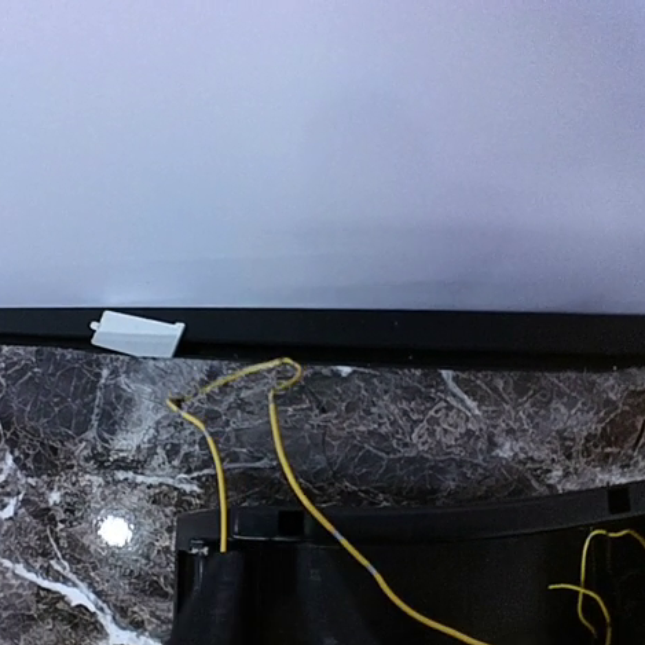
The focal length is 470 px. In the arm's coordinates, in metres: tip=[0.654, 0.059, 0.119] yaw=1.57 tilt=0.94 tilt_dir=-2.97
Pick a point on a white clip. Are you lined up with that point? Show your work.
White clip: pixel (134, 336)
Spot straight below the gripper: (327, 562)
Gap right in the picture ≈ -0.111 m
Gap up in the picture ≈ 0.126 m
Picture right, in the arm's axes = (cos(yaw), sin(yaw)) = (cos(1.57), sin(1.57)) = (0.001, 1.000)
Picture up, in the arm's axes = (-sin(yaw), cos(yaw)) = (-1.000, 0.001)
Move = gap right × picture right + gap up × picture up = -0.111 × (0.001, 1.000) + 0.126 × (-1.000, 0.001) = (-0.126, -0.111) m
New position = tip + move = (0.654, 0.059) + (-0.126, -0.111) = (0.528, -0.052) m
Distance to move = √((-0.126)² + (-0.111)²) = 0.168 m
Lined up (within 0.02 m)? 0.168 ≥ 0.02, so no
